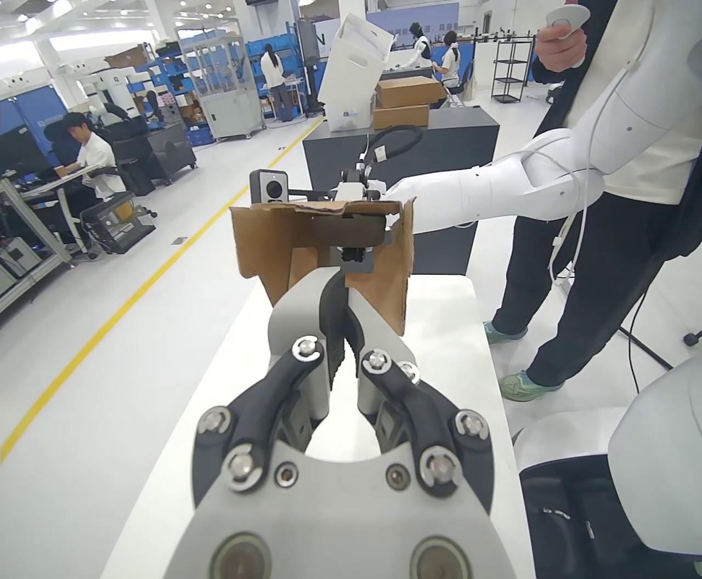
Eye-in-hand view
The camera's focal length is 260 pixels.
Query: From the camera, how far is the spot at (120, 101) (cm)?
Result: 320.0 cm
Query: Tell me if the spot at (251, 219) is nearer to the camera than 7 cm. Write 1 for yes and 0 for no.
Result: 0
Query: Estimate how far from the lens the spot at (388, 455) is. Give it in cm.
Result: 6.2 cm
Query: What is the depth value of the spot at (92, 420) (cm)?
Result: 122.3 cm
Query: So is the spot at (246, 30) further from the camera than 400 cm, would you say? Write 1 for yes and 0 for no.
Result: 1
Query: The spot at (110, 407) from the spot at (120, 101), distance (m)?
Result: 4.076 m
